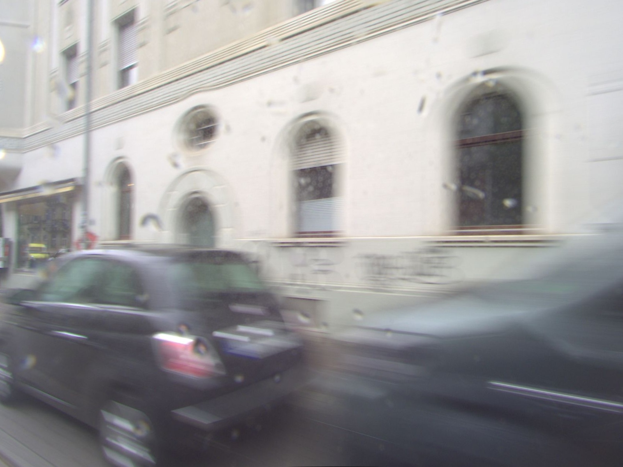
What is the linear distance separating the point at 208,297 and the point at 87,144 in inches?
386

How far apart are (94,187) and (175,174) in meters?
3.69

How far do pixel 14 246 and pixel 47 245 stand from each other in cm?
97

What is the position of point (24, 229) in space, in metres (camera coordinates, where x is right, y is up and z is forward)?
(-10.51, 0.14, 14.47)

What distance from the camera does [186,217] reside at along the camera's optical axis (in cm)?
892

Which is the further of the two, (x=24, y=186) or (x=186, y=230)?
(x=24, y=186)

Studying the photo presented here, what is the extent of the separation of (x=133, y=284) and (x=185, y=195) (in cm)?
618

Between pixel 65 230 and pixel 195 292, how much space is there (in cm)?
1691

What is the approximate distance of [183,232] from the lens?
8971mm

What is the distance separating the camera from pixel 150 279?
2.73 meters

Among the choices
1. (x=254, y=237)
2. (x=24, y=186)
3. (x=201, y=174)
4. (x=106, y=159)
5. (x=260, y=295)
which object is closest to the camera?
(x=260, y=295)

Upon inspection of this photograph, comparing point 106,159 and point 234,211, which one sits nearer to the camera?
point 234,211

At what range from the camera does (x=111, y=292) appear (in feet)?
9.76

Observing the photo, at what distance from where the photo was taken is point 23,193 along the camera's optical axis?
13.3 m

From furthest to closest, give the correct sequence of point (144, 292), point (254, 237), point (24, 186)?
point (24, 186) > point (254, 237) > point (144, 292)

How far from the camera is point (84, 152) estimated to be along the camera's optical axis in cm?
1156

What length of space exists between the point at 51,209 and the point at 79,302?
645 inches

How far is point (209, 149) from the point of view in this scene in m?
8.30

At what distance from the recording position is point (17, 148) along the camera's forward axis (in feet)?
44.8

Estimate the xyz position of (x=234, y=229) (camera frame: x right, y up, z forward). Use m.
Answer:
(-1.57, 0.08, 7.68)

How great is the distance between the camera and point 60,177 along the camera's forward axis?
12367mm

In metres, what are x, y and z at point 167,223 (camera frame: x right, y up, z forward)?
(-3.38, 0.22, 9.00)

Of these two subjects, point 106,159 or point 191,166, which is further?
point 106,159
